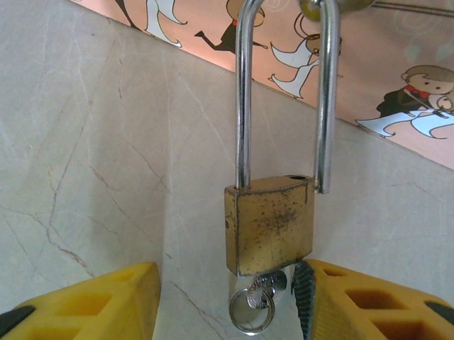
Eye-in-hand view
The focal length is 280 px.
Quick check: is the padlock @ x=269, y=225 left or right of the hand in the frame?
Right.
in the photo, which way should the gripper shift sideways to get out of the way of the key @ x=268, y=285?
Left.
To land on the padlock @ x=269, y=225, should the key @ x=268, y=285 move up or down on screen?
Up.
